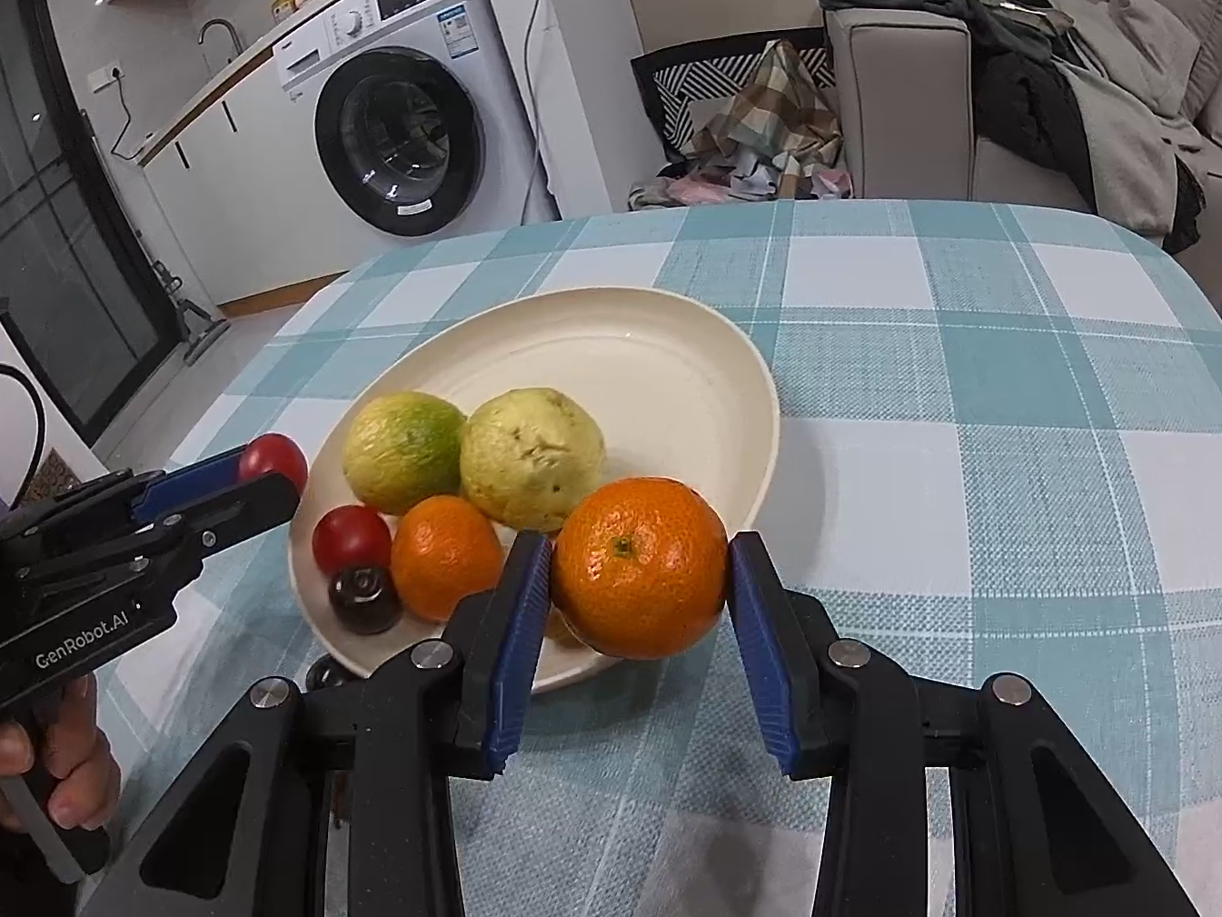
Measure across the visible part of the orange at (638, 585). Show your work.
Real size ≈ 3.8 cm
Opposite edges: (637, 658), (641, 478)
Size in the image = √((641 − 637)² + (658 − 478)²) = 180 px
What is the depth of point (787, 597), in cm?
9.2
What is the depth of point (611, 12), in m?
1.11
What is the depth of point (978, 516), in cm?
15.7
